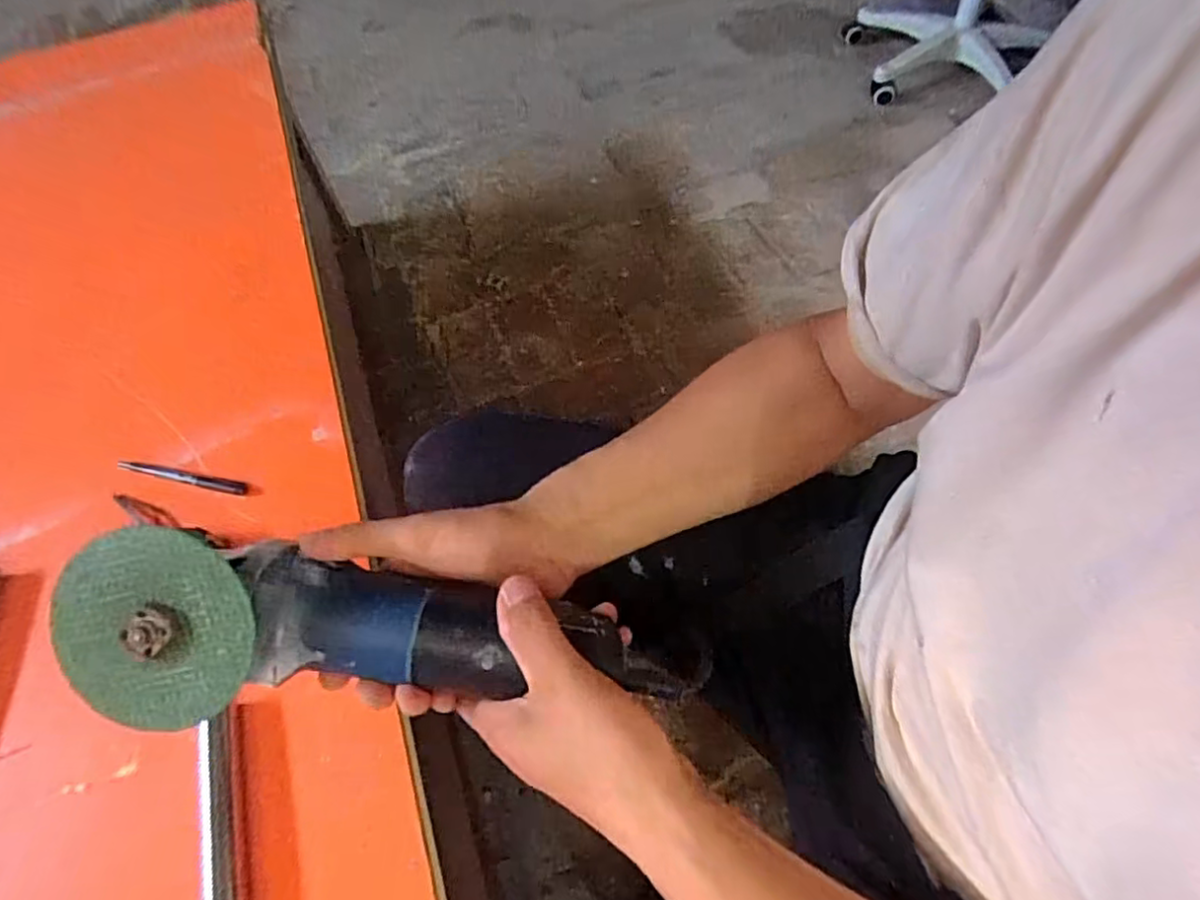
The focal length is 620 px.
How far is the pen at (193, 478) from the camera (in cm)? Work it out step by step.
Opposite edges: (118, 464), (252, 491)
Real span across the view ≈ 12.6 cm
Span in the image = √((252 - 118)² + (491 - 464)²) = 137 px
Depth = focal length · real span / span in the image = 620 · 12.6 / 137 = 57.0 cm
